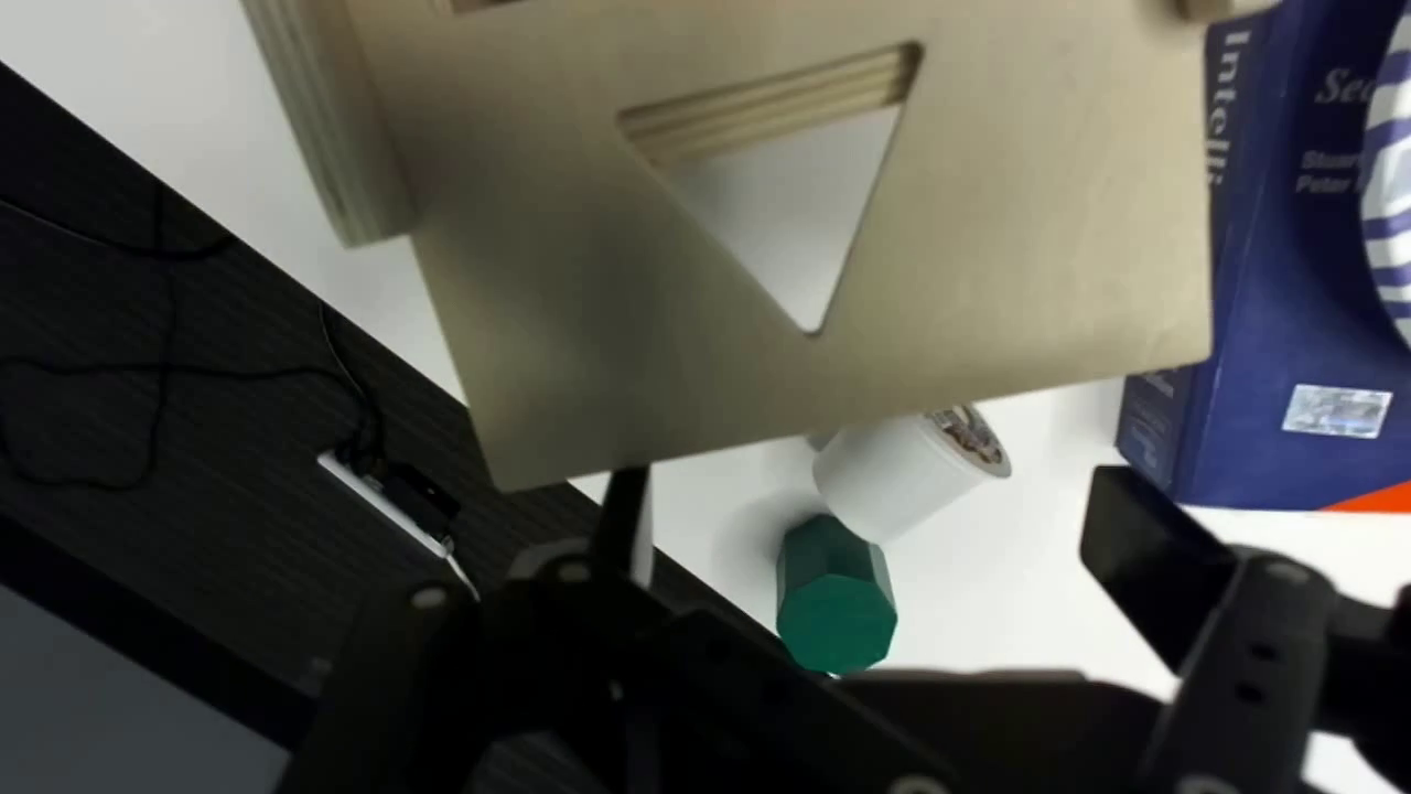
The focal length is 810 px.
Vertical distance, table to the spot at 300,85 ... 141 millimetres
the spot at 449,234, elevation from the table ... 129 millimetres
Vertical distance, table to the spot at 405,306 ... 0 millimetres
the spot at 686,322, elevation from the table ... 127 millimetres
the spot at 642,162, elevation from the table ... 127 millimetres
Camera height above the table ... 262 millimetres
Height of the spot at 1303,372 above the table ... 36 millimetres
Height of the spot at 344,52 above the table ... 134 millimetres
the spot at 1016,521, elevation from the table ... 0 millimetres
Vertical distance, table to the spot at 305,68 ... 140 millimetres
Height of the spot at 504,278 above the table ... 128 millimetres
